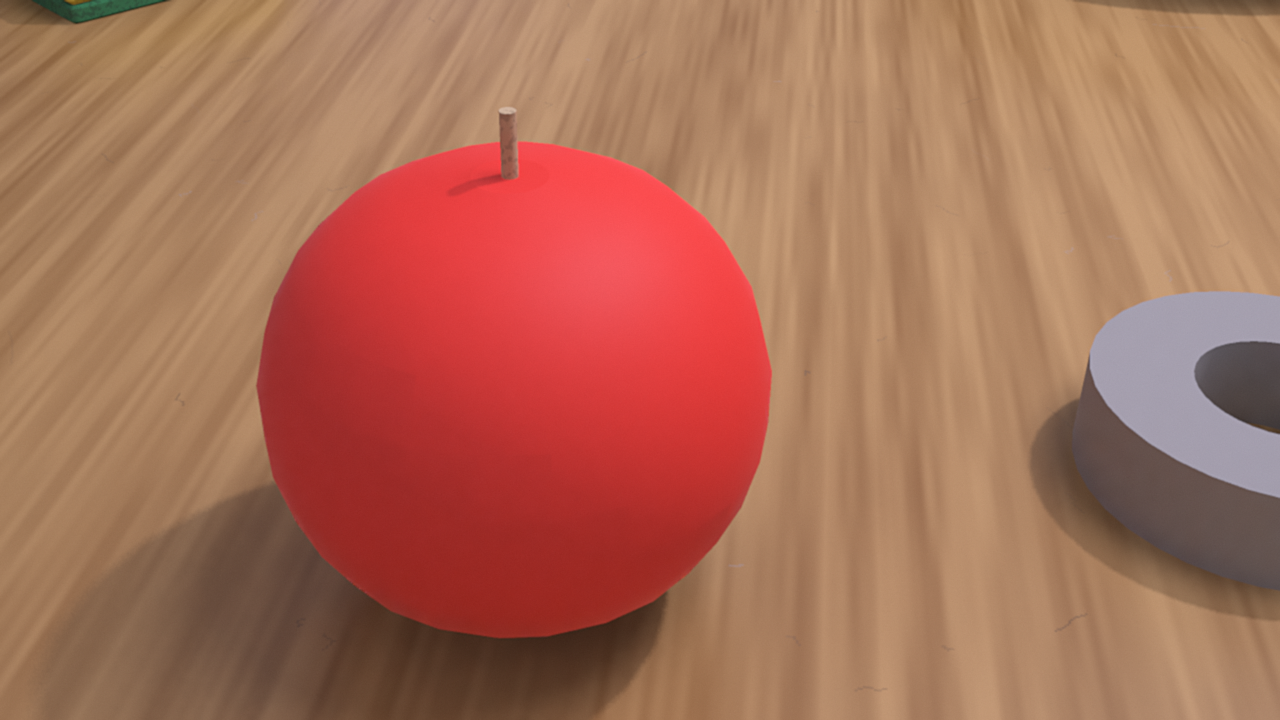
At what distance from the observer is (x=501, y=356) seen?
7.61 inches

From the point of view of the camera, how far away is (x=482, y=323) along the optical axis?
0.194 meters

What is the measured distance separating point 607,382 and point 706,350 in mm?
17

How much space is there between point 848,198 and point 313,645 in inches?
7.58

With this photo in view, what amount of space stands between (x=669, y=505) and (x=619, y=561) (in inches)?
0.41

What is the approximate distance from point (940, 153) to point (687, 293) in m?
0.207

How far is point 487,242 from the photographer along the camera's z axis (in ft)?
0.655

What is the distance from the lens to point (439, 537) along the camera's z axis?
0.199 metres

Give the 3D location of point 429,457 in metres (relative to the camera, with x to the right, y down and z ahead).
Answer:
(-0.028, 0.013, 0.194)

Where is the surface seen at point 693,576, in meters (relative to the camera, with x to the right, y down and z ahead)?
(0.009, 0.037, 0.250)

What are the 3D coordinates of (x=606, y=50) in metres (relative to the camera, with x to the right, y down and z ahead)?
(-0.010, -0.096, 0.453)

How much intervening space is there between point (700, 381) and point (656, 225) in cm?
2.4

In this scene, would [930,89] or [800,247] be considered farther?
[930,89]

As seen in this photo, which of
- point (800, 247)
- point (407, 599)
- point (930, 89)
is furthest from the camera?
point (930, 89)

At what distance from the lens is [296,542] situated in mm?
256

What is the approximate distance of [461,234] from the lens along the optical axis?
0.201m

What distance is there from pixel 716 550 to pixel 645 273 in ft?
0.233

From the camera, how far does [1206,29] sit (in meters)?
0.476

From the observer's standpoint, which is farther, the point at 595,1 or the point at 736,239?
the point at 595,1

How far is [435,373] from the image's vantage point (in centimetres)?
19.3

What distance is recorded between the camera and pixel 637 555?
0.206 metres

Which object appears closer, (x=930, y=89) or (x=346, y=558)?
(x=346, y=558)

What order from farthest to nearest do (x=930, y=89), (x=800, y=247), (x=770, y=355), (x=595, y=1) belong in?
(x=595, y=1) > (x=930, y=89) > (x=800, y=247) > (x=770, y=355)
